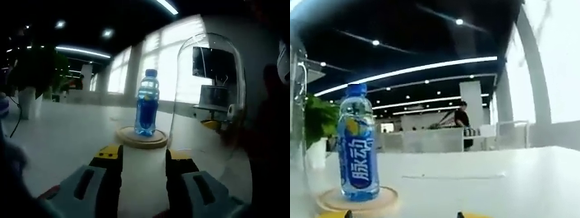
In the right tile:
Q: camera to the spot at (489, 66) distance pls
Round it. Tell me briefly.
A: Roughly 4.7 m from the viewpoint.
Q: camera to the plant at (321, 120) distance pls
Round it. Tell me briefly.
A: Roughly 0.5 m from the viewpoint.
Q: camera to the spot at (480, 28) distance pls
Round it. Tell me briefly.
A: Roughly 3.1 m from the viewpoint.
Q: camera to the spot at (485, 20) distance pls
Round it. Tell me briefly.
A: Roughly 2.9 m from the viewpoint.
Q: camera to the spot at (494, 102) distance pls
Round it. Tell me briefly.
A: Roughly 5.4 m from the viewpoint.
